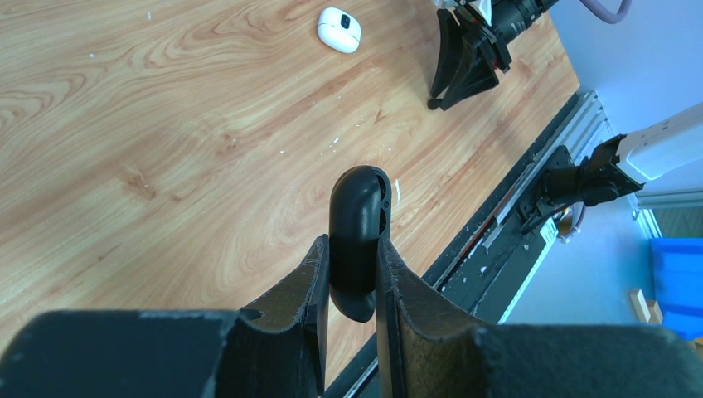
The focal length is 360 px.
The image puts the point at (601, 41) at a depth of 72 cm.
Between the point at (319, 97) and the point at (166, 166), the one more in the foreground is the point at (166, 166).
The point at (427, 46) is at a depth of 52 cm.
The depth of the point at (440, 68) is 48 cm.
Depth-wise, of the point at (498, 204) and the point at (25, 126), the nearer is the point at (25, 126).
